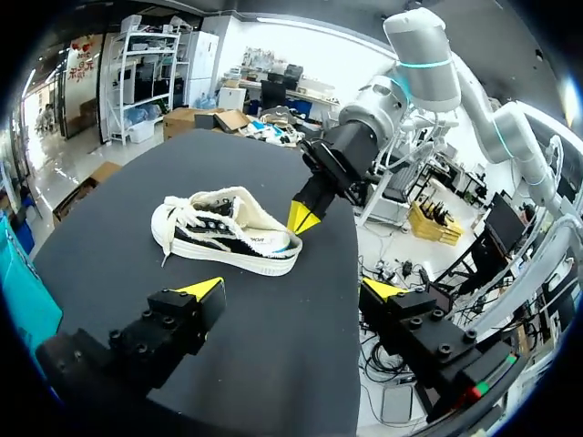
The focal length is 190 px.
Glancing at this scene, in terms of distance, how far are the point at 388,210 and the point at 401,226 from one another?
0.302 m

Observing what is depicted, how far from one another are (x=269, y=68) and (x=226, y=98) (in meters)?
1.517

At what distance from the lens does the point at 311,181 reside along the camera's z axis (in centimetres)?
25.8

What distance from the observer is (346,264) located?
352mm

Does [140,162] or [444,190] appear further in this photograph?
[444,190]

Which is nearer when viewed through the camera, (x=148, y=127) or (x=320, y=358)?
(x=320, y=358)

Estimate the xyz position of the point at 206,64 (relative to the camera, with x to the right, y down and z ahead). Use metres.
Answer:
(-1.870, -3.207, 2.882)

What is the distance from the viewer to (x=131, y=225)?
10.94 inches

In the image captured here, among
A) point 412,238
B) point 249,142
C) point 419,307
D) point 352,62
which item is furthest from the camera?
point 352,62

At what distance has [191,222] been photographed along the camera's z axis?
24.5 centimetres

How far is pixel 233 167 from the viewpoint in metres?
0.523

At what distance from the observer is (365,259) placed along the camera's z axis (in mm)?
1441

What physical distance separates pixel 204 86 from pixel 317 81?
2.601 meters

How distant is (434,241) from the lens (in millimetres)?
1922

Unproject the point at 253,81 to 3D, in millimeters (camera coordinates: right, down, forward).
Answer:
(-977, -3245, 3855)

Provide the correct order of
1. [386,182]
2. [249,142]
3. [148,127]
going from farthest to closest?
[148,127], [386,182], [249,142]

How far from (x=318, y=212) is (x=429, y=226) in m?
2.153

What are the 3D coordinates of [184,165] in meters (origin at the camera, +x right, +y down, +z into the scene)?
(-0.312, -0.138, 0.476)

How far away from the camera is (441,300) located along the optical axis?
2.581 ft

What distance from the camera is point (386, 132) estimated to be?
257mm

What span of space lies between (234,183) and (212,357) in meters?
0.388

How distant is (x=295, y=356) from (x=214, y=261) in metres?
0.190

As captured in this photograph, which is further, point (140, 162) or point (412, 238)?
point (412, 238)
